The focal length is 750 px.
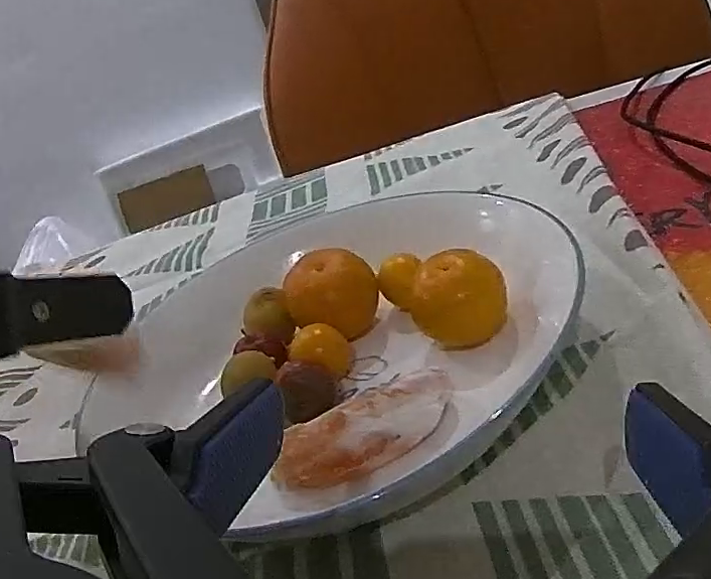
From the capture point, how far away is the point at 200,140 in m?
1.746

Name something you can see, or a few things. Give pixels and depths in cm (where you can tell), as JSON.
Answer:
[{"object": "oranges", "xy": [458, 299], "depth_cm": 28.0}, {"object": "white plate", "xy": [529, 312]}]

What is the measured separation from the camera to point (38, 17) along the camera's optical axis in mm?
1632

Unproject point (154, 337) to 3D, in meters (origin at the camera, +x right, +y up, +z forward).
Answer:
(-0.093, -0.023, 0.337)

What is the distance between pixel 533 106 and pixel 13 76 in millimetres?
1600

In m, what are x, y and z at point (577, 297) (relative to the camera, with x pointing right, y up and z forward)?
(0.071, -0.003, 0.235)

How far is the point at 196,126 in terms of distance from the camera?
175.7 centimetres

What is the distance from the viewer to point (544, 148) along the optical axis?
416 mm

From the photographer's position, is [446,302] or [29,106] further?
[29,106]

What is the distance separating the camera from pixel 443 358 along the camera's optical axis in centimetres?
29.4

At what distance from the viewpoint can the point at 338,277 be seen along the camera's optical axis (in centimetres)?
31.6

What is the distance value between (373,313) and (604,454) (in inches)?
5.06

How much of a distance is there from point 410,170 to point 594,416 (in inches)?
11.04

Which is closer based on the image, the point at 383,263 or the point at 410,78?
the point at 383,263

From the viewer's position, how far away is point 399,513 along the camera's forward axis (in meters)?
0.239

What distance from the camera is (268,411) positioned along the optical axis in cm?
13.1

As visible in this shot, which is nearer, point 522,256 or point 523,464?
point 523,464

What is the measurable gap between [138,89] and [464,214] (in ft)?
5.139
